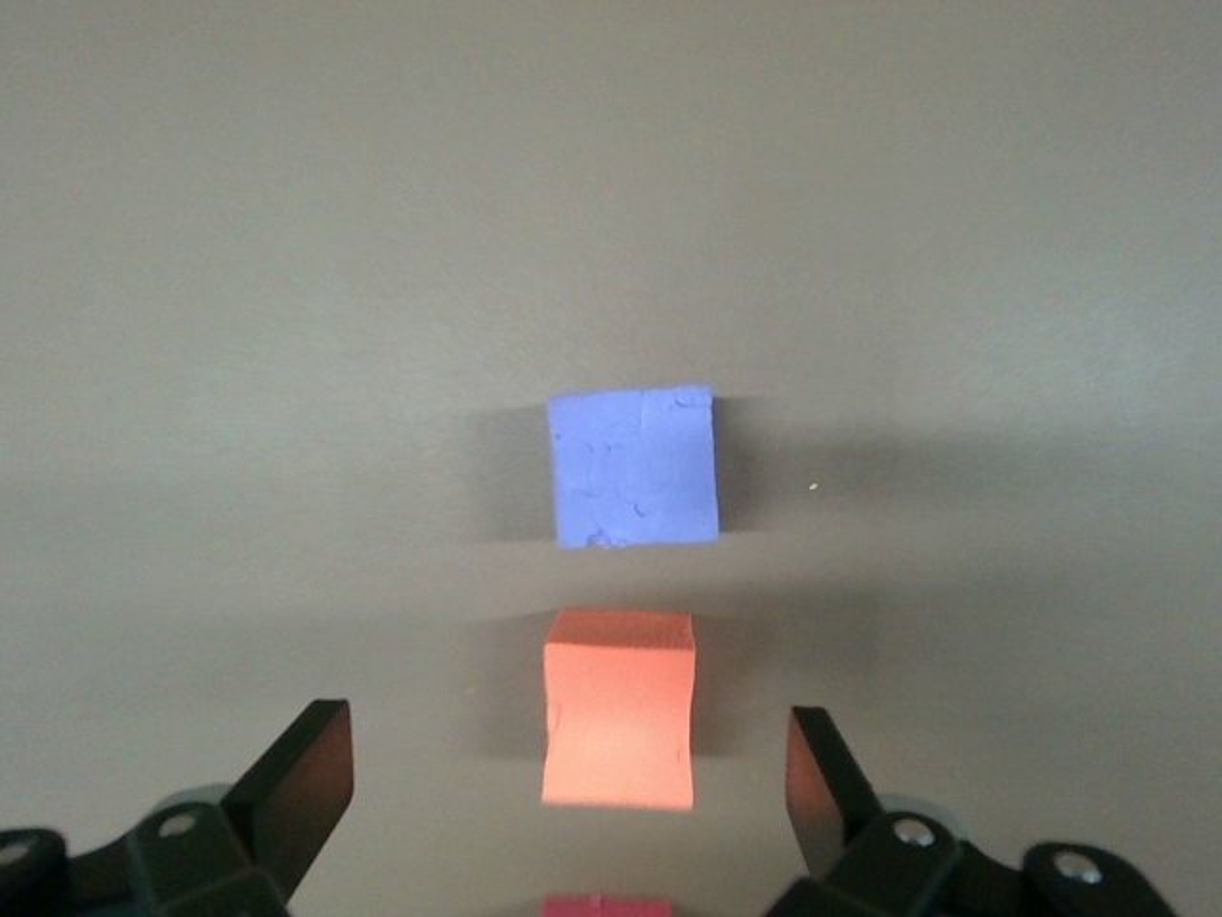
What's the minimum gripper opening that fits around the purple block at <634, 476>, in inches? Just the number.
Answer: 2.3
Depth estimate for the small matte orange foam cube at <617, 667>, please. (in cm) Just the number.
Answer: 28.4
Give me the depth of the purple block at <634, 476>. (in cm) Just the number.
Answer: 27.6
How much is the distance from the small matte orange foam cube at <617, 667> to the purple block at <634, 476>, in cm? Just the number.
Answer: 7.4
